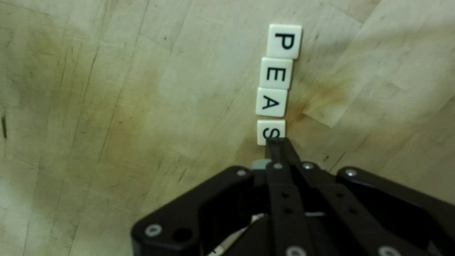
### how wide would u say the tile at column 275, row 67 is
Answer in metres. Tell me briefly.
Probably around 0.019 meters.

